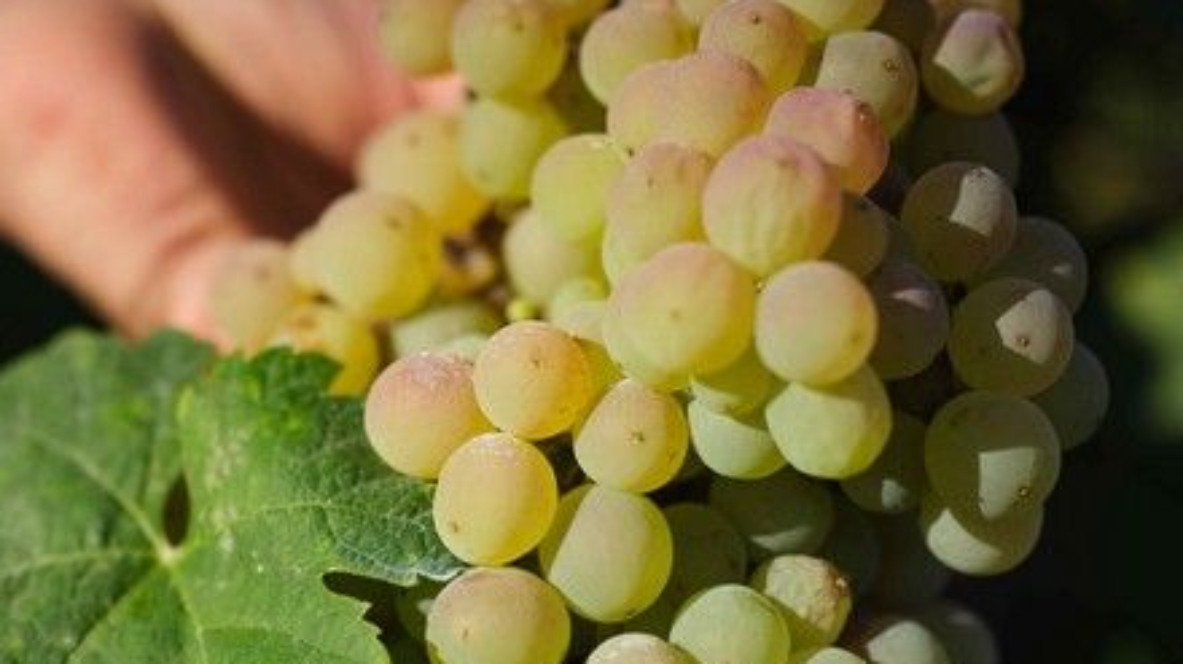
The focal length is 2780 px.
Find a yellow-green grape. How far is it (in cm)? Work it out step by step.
Position in the image: (689, 103)
Endpoints: (608, 116), (770, 95)
Size in pixels = √((770 - 608)² + (116 - 95)²) = 163 px
Physical size ≈ 1.6 cm
Depth = focal length × physical size / size in pixels = 2780 × 1.6 / 163 = 27.3 cm
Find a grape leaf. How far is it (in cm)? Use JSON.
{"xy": [76, 662], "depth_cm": 30.8}
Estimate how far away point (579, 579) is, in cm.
27.4
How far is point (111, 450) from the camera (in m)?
0.337
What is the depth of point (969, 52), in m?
0.292
